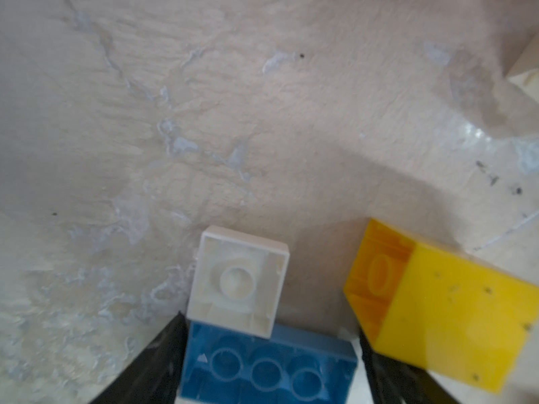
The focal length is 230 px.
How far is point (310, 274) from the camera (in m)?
0.094
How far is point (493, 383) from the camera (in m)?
0.067
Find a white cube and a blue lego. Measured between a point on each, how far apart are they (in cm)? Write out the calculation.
White cube: at (241, 267), depth ≈ 8.1 cm
Blue lego: at (293, 368), depth ≈ 8.4 cm
Difference in the image plane ≈ 4.1 cm
Depth difference = 8.4 − 8.1 = 0.3 cm
Distance = √(difference in the image plane² + depth difference²) = √(4.1² + 0.3²) = 4.1 cm
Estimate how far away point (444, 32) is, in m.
0.082
